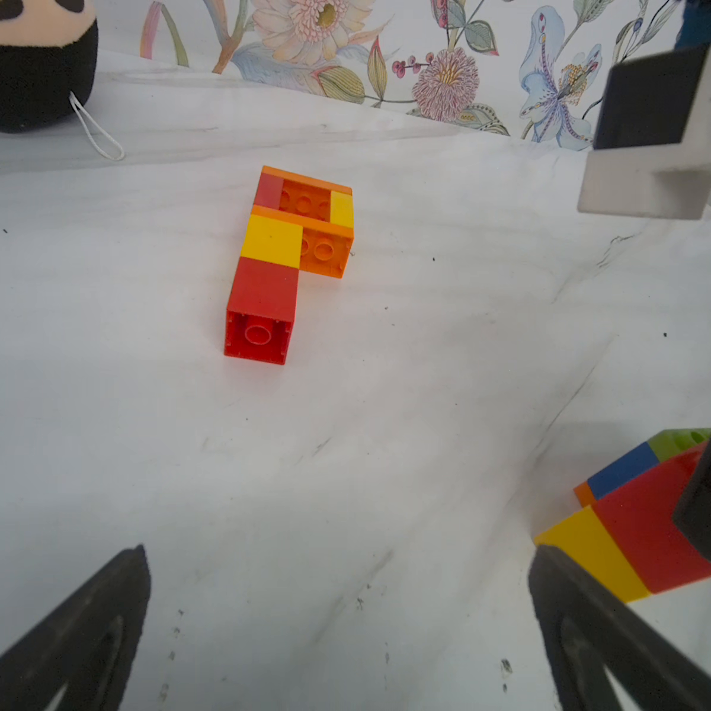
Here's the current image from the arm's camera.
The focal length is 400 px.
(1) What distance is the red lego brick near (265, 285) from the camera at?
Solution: Estimated at 0.199 m.
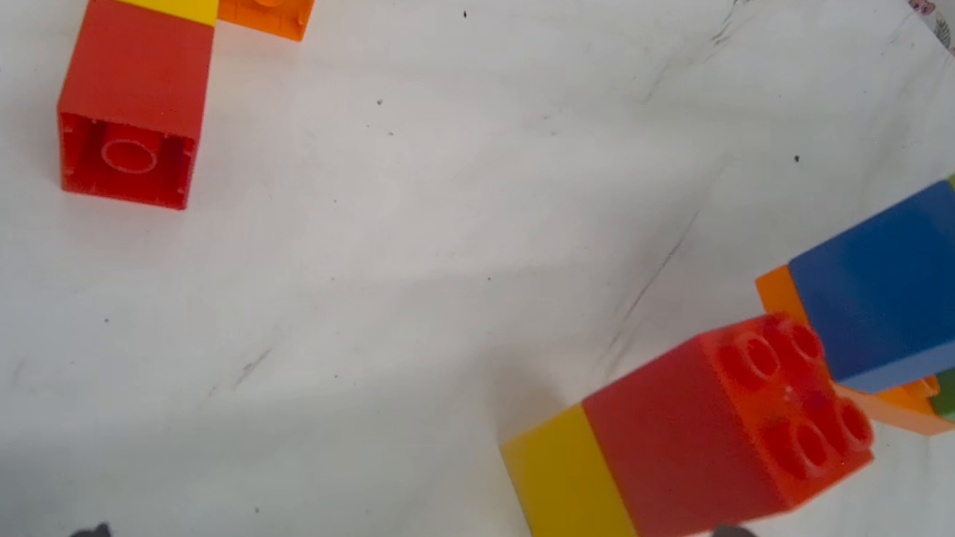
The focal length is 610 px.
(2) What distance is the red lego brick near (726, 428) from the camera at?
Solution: Estimated at 0.117 m.
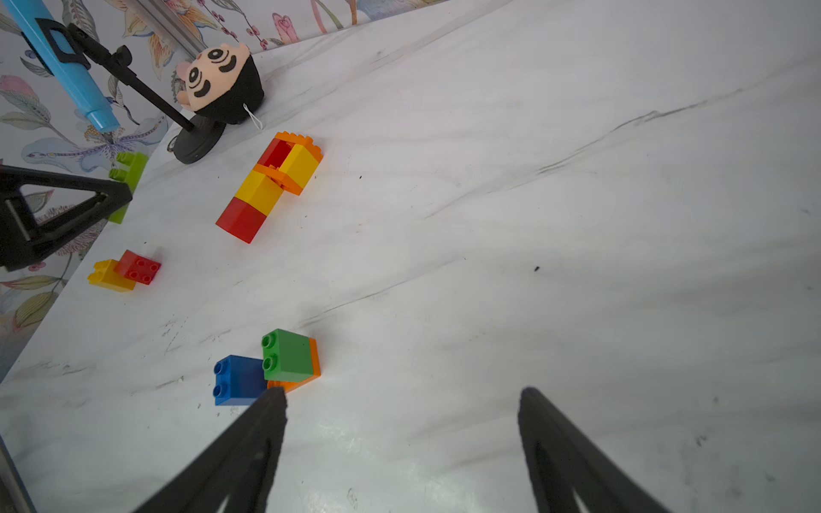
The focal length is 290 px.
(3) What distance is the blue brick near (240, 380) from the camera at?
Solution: Estimated at 0.232 m.
